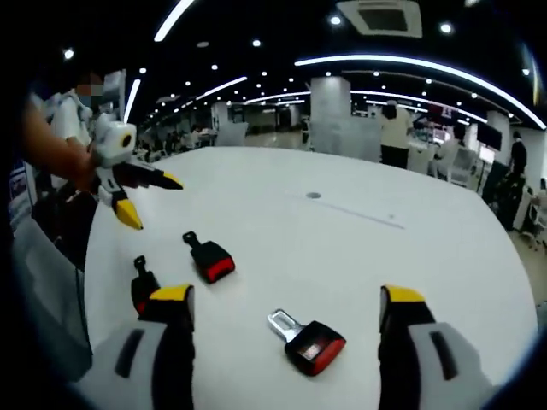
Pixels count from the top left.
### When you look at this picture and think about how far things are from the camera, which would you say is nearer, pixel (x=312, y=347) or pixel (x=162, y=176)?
pixel (x=312, y=347)

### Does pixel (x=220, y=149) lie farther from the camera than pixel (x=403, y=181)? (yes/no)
Yes

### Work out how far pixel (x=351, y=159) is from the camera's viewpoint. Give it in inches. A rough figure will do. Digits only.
36

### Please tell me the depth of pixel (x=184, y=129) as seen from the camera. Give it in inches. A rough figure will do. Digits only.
208

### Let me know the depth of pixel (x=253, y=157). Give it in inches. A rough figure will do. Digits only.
40

